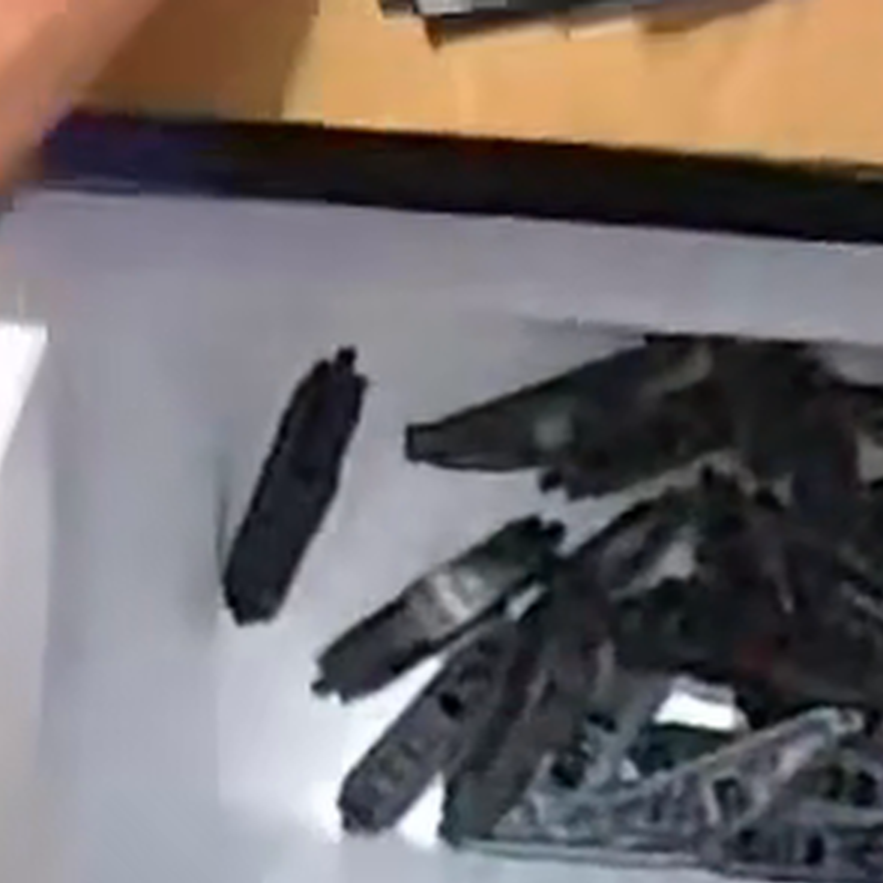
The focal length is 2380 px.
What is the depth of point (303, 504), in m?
0.661
